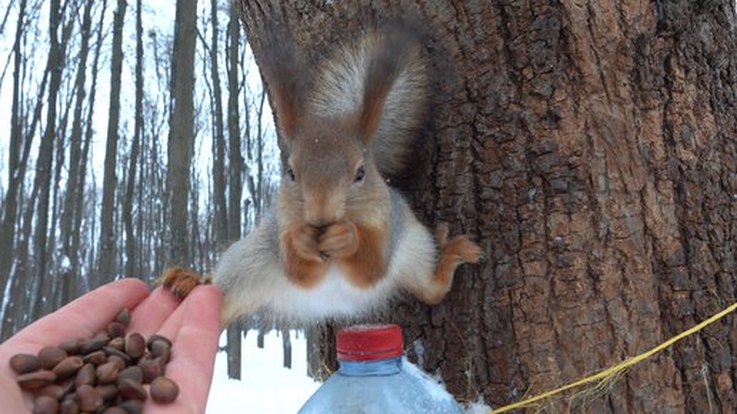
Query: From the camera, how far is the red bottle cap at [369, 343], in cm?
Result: roughly 50.2 centimetres
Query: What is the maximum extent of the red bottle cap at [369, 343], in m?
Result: roughly 0.031 metres
